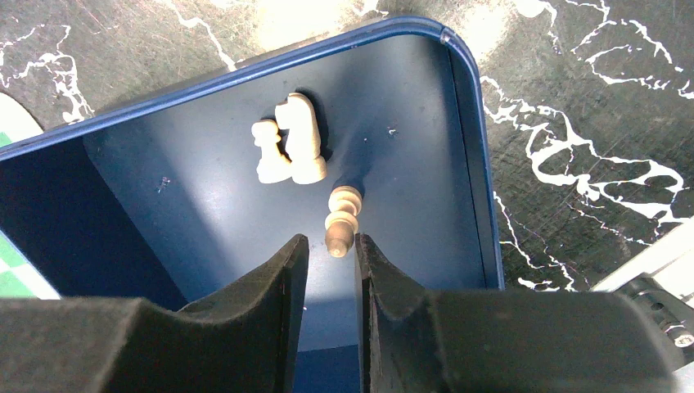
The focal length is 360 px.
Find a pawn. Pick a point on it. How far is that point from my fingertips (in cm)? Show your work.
Where the fingertips would meet: pixel (328, 242), depth ≈ 14.9 cm
Pawn: pixel (273, 168), depth ≈ 16.2 cm
Ahead = object depth - fingertip depth = 16.2 - 14.9 = 1.3 cm
Right of the fingertips ≈ -2.6 cm
Down from the fingertips ≈ -3.2 cm
Total distance = sqrt(ahead^2 + right^2 + down^2) = sqrt(1.3^2 + (-2.6)^2 + (-3.2)^2) = 4.3 cm
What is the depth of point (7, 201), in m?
0.138
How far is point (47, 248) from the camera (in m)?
0.149
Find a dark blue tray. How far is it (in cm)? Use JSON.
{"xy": [121, 237], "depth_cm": 19.0}
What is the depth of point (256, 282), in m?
0.092
